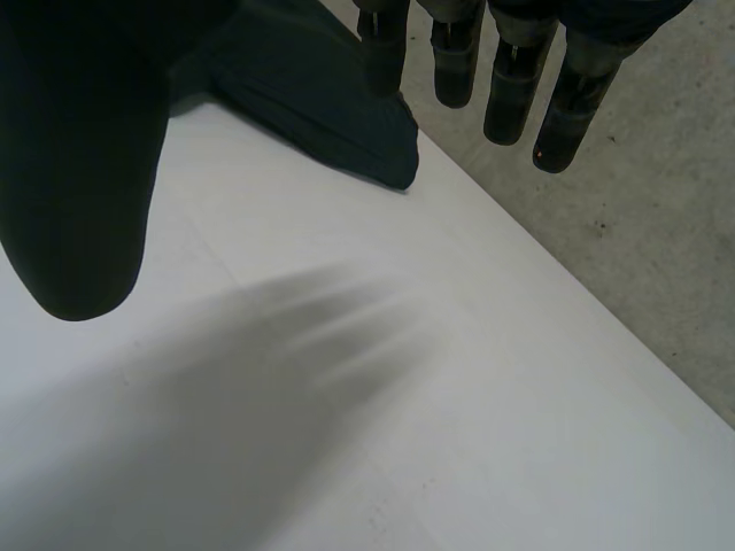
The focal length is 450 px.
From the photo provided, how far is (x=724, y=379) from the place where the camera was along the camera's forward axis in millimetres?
577

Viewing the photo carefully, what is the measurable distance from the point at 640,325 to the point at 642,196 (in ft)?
0.577

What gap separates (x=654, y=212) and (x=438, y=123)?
342mm

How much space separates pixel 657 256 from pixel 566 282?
0.392 feet

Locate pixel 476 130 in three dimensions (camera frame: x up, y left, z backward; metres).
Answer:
(0.220, -0.175, -0.703)

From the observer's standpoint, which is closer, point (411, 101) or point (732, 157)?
point (732, 157)

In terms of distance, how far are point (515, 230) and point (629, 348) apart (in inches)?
8.45

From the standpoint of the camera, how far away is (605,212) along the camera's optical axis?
0.622m

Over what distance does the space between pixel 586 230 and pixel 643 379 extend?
0.702 ft

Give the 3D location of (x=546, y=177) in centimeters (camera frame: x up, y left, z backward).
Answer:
(13.8, -26.7, -65.9)

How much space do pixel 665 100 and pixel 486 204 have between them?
252 mm

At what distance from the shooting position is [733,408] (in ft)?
1.893

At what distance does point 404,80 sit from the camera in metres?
0.755

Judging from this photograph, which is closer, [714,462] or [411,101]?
[714,462]

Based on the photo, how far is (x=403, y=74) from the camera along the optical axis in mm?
752

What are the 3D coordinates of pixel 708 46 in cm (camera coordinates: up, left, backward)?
(26.8, -41.0, -53.4)

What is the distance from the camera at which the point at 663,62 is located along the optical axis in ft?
1.835

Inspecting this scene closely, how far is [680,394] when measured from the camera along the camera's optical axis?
22.38 inches

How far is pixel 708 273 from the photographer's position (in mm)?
568

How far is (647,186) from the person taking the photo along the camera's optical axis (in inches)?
23.25
